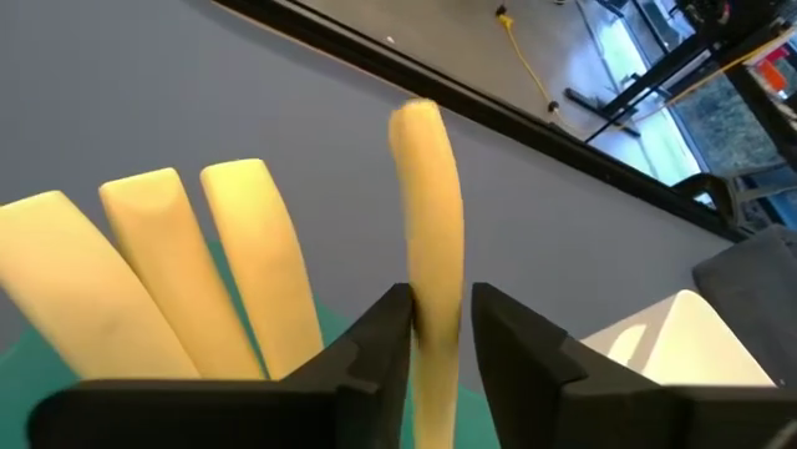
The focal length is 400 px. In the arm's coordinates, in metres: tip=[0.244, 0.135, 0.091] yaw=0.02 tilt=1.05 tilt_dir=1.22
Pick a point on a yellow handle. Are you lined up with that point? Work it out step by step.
Yellow handle: at (427, 213)
Where the gripper would land if it went straight down: (308, 378)
Offset right in the image ≈ -0.018 m, after correcting for the viewing angle (in raw pixels, the point is right of the landing spot)
Offset up in the image ≈ 0.009 m
Image right, in the arm's axes = (cos(yaw), sin(yaw)) = (cos(0.02), sin(0.02)) = (1.000, 0.020)
Image up, in the arm's axes = (-sin(yaw), cos(yaw)) = (-0.020, 1.000)
Move = offset right × image right + offset up × image up = -0.018 × (1.000, 0.020) + 0.009 × (-0.020, 1.000) = (-0.018, 0.009) m
New position = tip + move = (0.244, 0.135) + (-0.018, 0.009) = (0.226, 0.144) m
Distance to move = √((-0.018)² + 0.009²) = 0.02012 m
Lined up (within 0.02 m)? 0.02012 ≥ 0.02, so no
